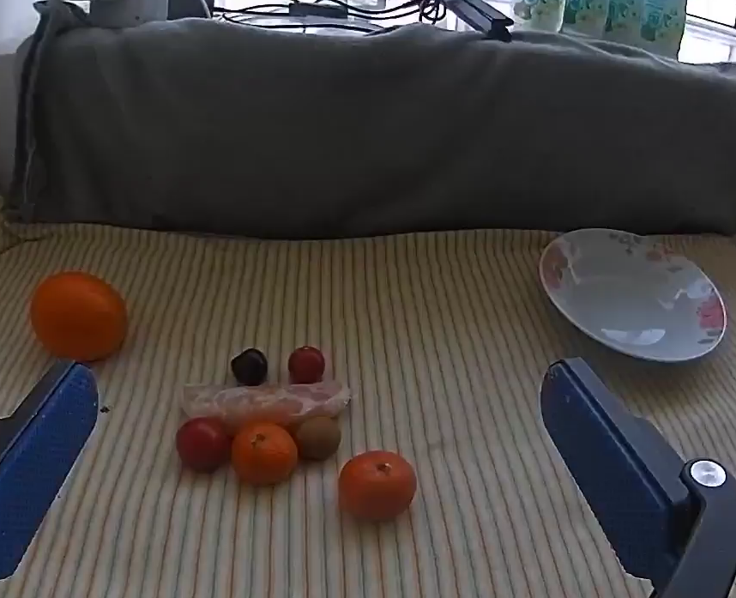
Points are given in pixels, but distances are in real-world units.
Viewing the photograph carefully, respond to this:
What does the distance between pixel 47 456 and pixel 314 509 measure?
215mm

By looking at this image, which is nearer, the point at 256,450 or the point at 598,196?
the point at 256,450

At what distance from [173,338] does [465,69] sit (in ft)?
1.028

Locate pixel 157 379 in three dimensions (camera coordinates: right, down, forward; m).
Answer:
(-0.143, 0.060, 0.342)

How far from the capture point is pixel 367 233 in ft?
1.594

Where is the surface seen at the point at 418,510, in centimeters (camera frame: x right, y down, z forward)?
(3.0, 12.0, 28.0)

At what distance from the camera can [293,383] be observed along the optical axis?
1.154 feet

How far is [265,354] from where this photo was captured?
0.369 meters

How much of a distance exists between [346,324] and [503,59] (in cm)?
25.5

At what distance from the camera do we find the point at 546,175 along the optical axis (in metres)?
0.473

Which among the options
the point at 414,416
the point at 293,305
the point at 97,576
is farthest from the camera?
the point at 293,305

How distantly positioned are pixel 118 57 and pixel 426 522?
0.407m

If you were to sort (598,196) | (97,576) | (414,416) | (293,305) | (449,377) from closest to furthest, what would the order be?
(97,576)
(414,416)
(449,377)
(293,305)
(598,196)

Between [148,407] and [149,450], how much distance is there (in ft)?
0.121

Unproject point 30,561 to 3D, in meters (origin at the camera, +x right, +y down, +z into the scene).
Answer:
(-0.173, 0.152, 0.216)

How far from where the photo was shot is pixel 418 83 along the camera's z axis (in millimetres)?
393

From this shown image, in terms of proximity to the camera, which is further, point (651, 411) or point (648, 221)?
point (648, 221)

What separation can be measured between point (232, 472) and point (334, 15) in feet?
1.434

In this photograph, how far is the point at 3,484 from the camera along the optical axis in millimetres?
67

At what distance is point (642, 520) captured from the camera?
0.072 metres

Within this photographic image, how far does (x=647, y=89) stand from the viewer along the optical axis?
1.400 ft

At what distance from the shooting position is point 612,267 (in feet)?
1.516

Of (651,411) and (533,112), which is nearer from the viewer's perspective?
(651,411)
